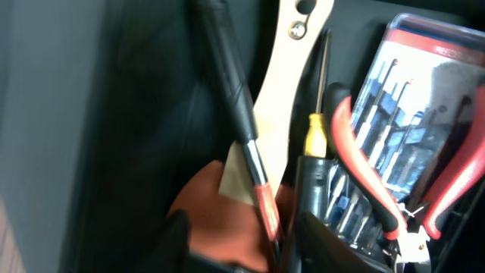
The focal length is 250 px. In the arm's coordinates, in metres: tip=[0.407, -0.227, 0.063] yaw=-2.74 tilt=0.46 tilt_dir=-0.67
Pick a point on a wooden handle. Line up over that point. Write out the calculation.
Wooden handle: pixel (292, 49)
Where the gripper would land: (261, 191)
Offset right in the picture ≈ 0.016 m
Offset up in the picture ≈ 0.079 m
Picture right, in the arm's axes = (cos(yaw), sin(yaw)) = (cos(-2.74), sin(-2.74)) = (-0.920, -0.391)
Picture up, in the arm's axes = (-sin(yaw), cos(yaw)) = (0.391, -0.920)
Move = offset right * picture right + offset up * picture up = 0.016 * (-0.920, -0.391) + 0.079 * (0.391, -0.920) = (0.016, -0.079) m
New position = tip + move = (0.407, -0.227) + (0.016, -0.079) = (0.423, -0.306) m
Distance to move = sqrt(0.016^2 + (-0.079)^2) = 0.081 m
Lined up already (within 0.02 m)? 0.081 >= 0.02, so no
